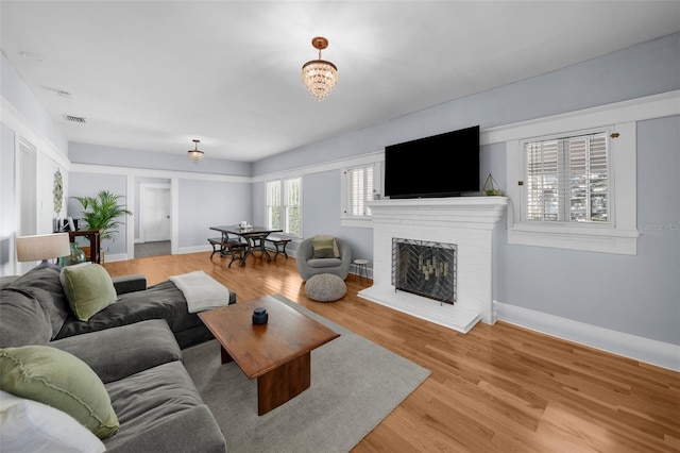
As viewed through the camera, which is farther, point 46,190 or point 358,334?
point 46,190

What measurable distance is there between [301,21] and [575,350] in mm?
3750

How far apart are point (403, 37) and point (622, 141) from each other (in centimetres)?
219

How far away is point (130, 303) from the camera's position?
231cm

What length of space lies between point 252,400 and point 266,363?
19.4 inches

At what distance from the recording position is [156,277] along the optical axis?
5031 millimetres

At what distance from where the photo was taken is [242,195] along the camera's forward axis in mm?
8492

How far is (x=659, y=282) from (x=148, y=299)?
14.6 feet

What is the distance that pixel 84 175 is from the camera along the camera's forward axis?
20.1 feet

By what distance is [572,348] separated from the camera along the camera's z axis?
257cm

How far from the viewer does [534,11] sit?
204cm

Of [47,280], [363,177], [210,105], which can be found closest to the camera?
[47,280]

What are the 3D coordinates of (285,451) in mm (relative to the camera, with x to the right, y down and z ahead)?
(-298, 1225, 1478)

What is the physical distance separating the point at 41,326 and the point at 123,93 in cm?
315

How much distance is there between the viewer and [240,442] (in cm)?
152

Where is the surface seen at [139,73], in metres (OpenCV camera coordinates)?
(-2.20, -1.67, 2.97)

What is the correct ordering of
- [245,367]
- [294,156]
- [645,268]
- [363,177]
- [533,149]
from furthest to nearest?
[294,156] > [363,177] > [533,149] > [645,268] > [245,367]

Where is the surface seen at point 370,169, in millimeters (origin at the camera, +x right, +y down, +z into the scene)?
(539, -1011, 4820)

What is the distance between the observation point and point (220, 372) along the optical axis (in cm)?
214

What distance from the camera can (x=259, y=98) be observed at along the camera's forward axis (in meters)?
3.63

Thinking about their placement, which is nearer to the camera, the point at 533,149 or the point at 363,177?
the point at 533,149

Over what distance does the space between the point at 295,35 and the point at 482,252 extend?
291cm

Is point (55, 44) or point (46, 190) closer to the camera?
point (55, 44)
